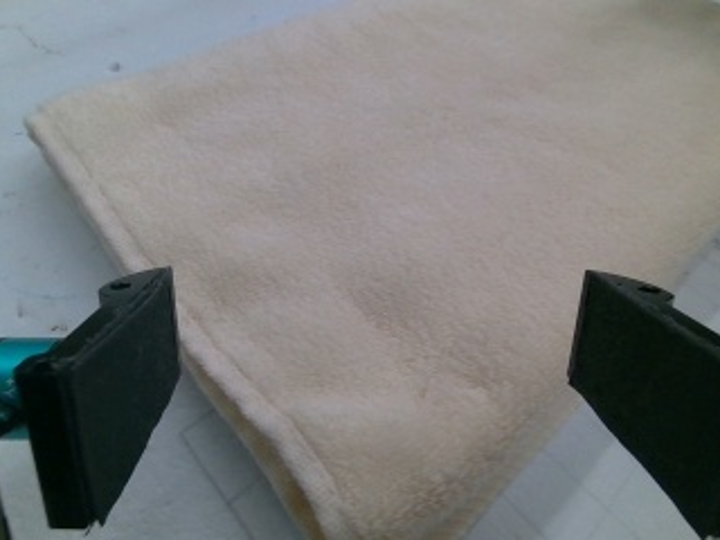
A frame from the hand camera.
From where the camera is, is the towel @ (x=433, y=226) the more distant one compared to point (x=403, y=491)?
Yes

